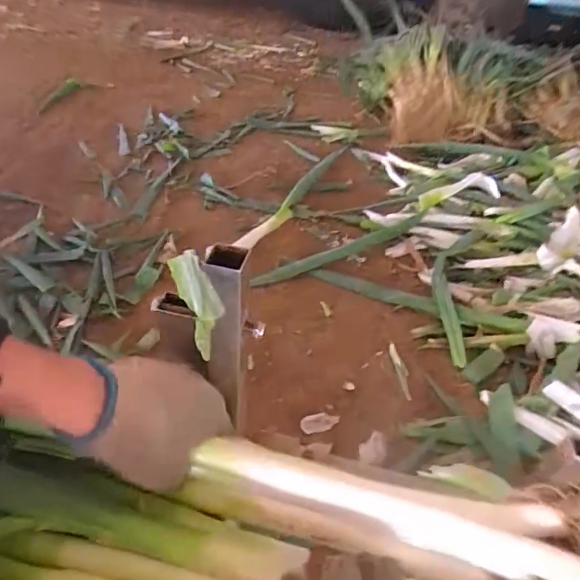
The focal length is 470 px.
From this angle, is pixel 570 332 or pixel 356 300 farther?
pixel 356 300

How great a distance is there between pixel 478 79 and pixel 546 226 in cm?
85.3

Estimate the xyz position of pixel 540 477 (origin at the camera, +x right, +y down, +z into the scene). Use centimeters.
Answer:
(18.3, 13.7, 34.1)

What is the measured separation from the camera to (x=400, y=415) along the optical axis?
0.753 m

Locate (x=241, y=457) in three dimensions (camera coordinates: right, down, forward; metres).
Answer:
(-0.036, 0.124, 0.347)

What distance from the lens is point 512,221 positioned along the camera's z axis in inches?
43.22

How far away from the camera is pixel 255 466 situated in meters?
0.344

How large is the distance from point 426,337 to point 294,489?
1.990 ft

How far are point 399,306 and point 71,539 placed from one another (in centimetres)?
73.6

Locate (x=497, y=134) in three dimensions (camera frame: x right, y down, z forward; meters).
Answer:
(0.705, -0.528, 1.584)

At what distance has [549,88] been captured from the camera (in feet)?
5.685

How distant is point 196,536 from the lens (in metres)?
0.361

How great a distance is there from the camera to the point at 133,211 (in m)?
1.210

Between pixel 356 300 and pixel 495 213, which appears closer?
pixel 356 300

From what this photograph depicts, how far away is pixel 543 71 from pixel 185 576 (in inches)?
80.11

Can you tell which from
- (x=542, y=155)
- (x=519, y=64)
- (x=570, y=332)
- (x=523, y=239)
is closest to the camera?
(x=570, y=332)

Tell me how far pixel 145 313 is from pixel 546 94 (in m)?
1.651

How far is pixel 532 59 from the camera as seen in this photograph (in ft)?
5.925

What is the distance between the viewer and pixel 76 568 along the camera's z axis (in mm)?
346

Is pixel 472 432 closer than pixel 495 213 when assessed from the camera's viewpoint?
Yes

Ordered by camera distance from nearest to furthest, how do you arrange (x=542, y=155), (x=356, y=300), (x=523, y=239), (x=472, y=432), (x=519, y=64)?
(x=472, y=432), (x=356, y=300), (x=523, y=239), (x=542, y=155), (x=519, y=64)

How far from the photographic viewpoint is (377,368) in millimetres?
836

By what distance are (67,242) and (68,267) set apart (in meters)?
0.092
